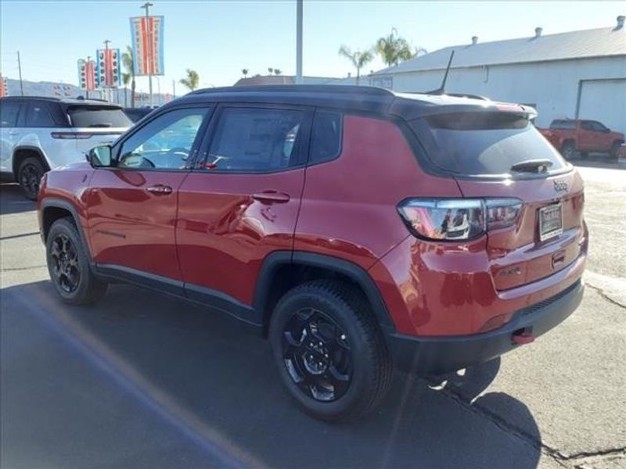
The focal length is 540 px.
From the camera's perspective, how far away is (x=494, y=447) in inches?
112

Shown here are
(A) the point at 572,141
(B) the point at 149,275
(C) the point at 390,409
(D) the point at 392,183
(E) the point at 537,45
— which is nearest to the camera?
(D) the point at 392,183

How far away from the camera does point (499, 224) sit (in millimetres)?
2617

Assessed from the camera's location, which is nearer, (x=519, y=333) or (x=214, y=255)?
(x=519, y=333)

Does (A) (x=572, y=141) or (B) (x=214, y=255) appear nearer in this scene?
(B) (x=214, y=255)

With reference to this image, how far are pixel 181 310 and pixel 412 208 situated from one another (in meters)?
2.81

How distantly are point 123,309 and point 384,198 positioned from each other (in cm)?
304

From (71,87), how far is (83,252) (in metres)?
59.9

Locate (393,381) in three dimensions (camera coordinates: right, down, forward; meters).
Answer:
(0.53, 0.97, 3.55)

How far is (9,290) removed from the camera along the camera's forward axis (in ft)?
17.1

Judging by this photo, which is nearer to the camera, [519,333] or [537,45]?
[519,333]

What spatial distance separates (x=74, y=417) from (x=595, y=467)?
110 inches

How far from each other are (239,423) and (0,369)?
1807 millimetres

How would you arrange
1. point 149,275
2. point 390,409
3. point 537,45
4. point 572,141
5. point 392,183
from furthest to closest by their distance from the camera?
point 537,45 → point 572,141 → point 149,275 → point 390,409 → point 392,183

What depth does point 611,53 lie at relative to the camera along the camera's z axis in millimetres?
27203

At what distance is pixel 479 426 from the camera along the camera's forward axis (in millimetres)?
3037

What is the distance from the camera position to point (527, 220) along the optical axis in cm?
274

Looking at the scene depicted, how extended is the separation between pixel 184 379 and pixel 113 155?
188 cm

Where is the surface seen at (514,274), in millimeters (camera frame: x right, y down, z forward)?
(1007, 201, 2711)

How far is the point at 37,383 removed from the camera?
137 inches

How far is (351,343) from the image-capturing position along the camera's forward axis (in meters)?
2.85

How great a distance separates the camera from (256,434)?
2.97 m

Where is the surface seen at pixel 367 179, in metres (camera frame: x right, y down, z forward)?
(0.28, -0.28, 2.76)
